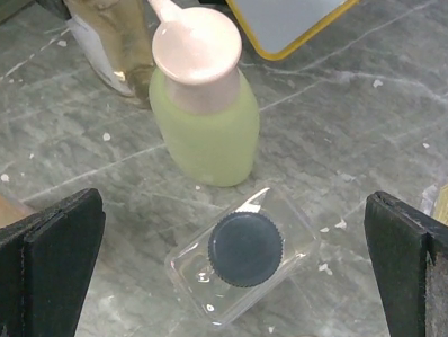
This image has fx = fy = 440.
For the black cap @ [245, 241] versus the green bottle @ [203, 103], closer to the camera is the black cap.
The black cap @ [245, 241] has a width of 3.4 centimeters.
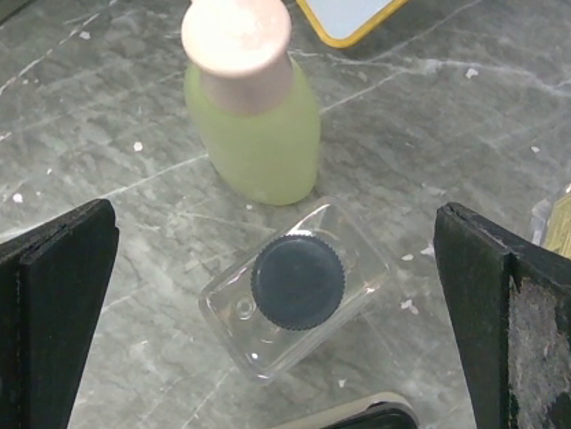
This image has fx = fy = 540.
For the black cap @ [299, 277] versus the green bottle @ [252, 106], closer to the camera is the black cap.
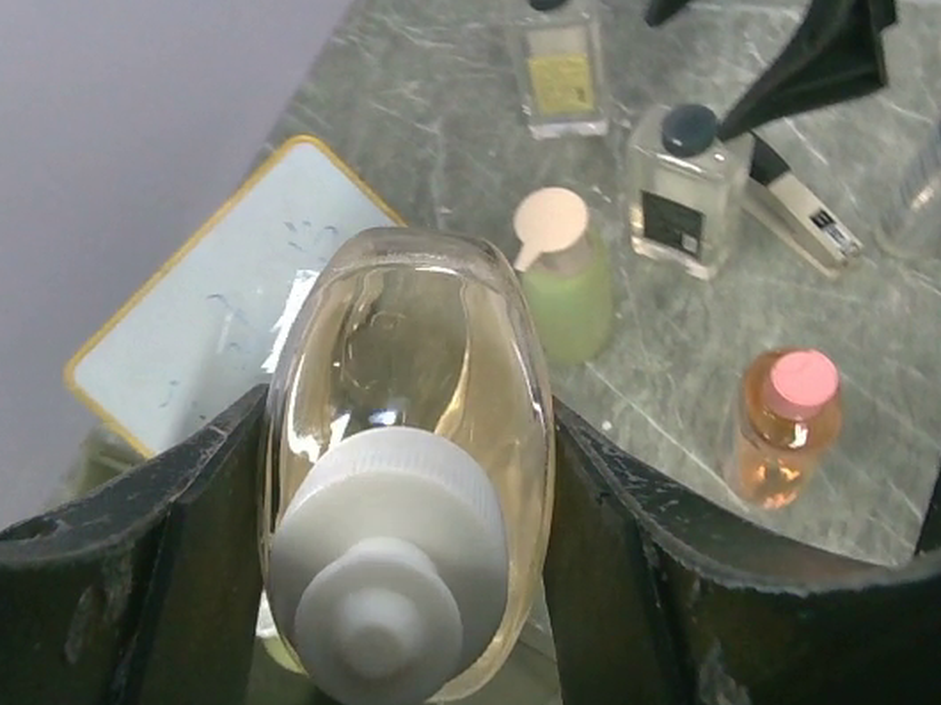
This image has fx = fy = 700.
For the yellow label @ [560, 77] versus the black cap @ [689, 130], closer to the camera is the black cap.
